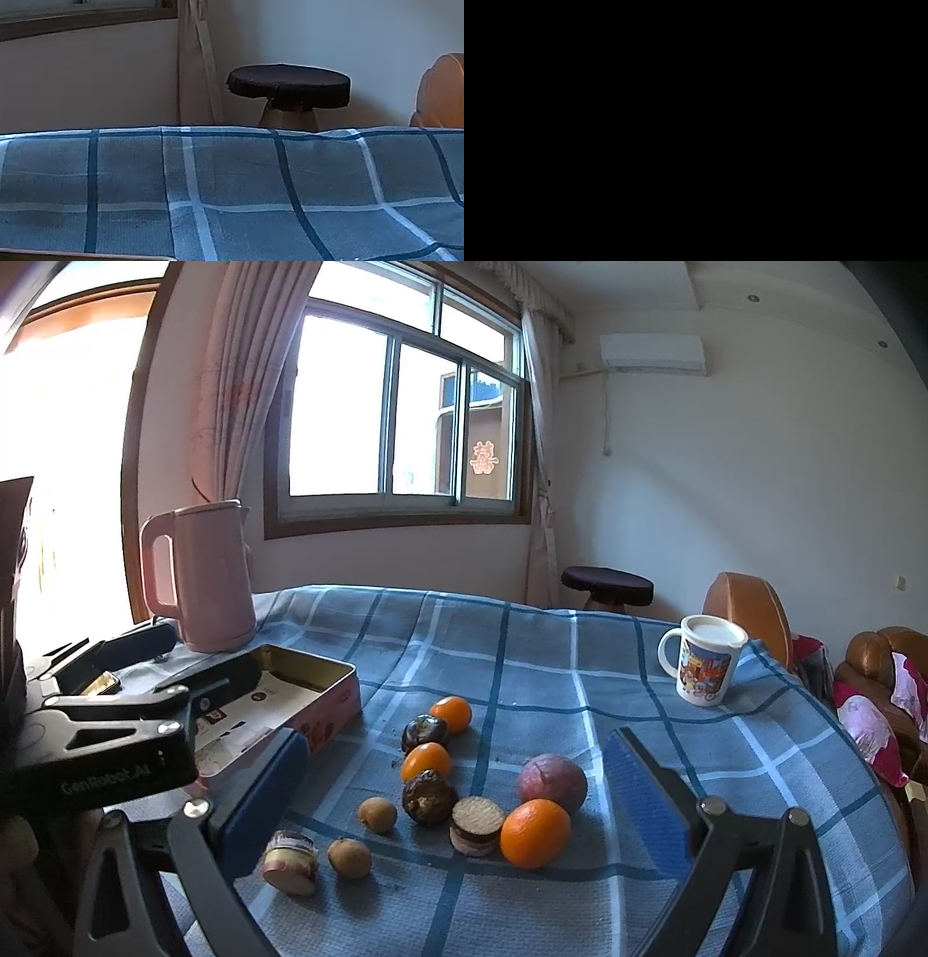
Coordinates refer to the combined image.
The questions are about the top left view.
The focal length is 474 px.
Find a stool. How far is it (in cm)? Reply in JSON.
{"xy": [287, 85], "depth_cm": 217.5}
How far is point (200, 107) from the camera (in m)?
2.663
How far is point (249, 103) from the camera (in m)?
2.637
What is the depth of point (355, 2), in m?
2.441
